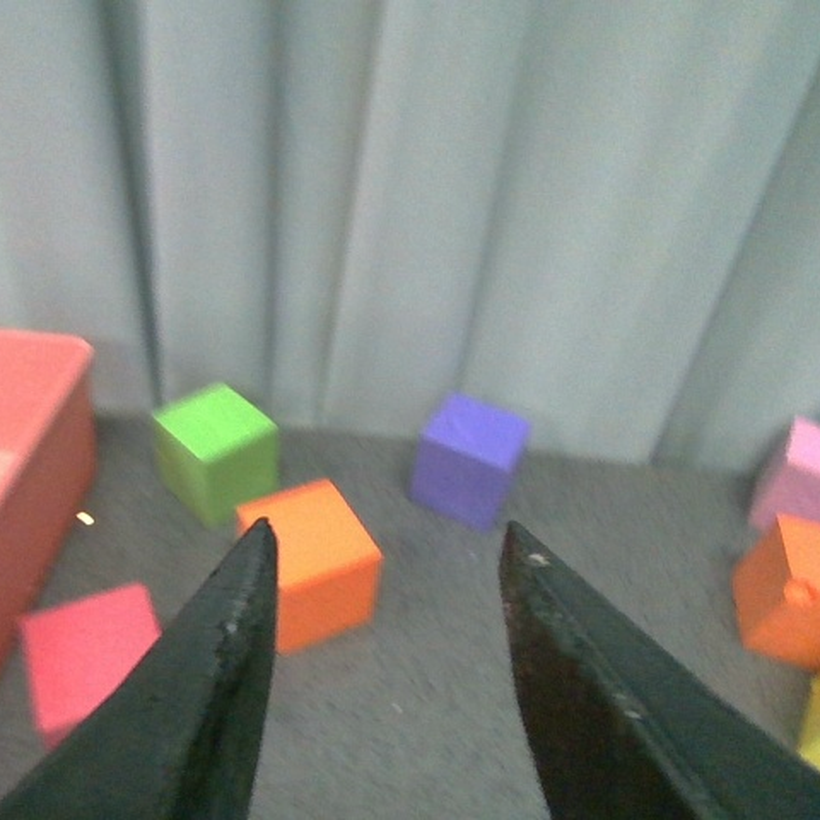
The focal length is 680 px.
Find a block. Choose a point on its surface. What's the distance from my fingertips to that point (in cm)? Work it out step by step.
Where the fingertips would meet: pixel (385, 543), depth ~ 10.2 cm
Block: pixel (330, 559), depth ~ 37.7 cm
Ahead = object depth - fingertip depth = 37.7 - 10.2 = 27.5 cm
Right of the fingertips ~ -0.2 cm
Down from the fingertips ~ 5.9 cm
Distance = sqrt(ahead**2 + right**2 + down**2) = sqrt(27.5**2 + (-0.2)**2 + 5.9**2) = 28.1 cm
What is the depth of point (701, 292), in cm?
47.9
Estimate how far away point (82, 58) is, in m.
0.417
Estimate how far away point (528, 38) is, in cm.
40.4
